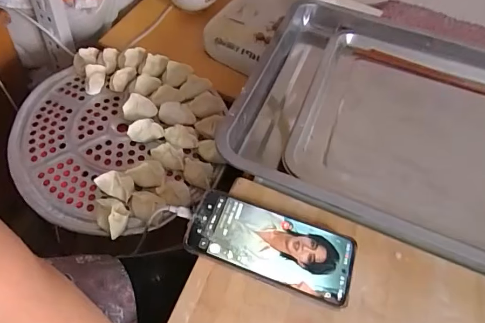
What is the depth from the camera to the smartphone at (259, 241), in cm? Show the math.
Edges: (191, 214), (352, 274)
Actual size across the view ~ 17.8 cm
Size in pixels = sqrt((352 - 191)**2 + (274 - 214)**2) = 172 px
Focal length ~ 390 px
Depth = focal length * actual size / size in pixels = 390 * 17.8 / 172 = 40.4 cm
